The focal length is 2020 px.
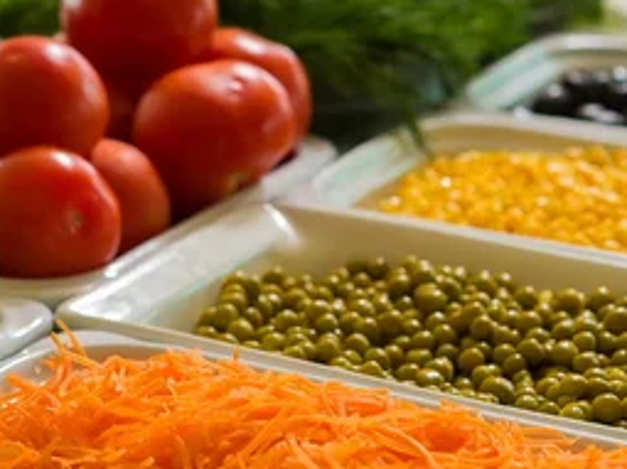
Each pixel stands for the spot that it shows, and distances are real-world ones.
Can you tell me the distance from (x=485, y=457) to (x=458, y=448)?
0.04 meters

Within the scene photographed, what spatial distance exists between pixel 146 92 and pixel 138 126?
63 mm

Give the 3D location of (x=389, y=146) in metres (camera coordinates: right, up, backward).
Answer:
(0.09, 0.11, -2.45)

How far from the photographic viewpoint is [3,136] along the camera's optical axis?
6.49 feet

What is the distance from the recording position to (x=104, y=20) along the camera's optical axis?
2.20 meters

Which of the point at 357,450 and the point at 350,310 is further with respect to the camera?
the point at 350,310

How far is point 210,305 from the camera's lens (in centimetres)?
202

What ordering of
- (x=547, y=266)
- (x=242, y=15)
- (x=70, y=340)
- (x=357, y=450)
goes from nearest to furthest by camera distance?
(x=357, y=450) → (x=70, y=340) → (x=547, y=266) → (x=242, y=15)

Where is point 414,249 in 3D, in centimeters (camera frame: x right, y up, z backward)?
(11, -2, -215)

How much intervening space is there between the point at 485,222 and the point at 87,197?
1.69ft

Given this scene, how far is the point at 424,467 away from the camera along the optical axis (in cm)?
146

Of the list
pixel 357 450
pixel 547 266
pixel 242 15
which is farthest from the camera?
pixel 242 15

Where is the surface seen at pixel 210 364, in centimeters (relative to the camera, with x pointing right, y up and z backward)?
(-9, -11, -168)

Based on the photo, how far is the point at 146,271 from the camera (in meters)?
1.99

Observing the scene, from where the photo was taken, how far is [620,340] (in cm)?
191

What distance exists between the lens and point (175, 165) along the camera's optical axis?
84.0 inches

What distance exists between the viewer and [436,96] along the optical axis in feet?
8.41

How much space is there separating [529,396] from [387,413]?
0.89 feet

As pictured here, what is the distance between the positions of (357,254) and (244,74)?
9.1 inches

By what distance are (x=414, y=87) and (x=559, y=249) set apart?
1.54 feet

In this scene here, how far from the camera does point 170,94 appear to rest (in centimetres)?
215

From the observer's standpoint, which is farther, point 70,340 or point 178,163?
point 178,163

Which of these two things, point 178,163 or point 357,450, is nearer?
point 357,450
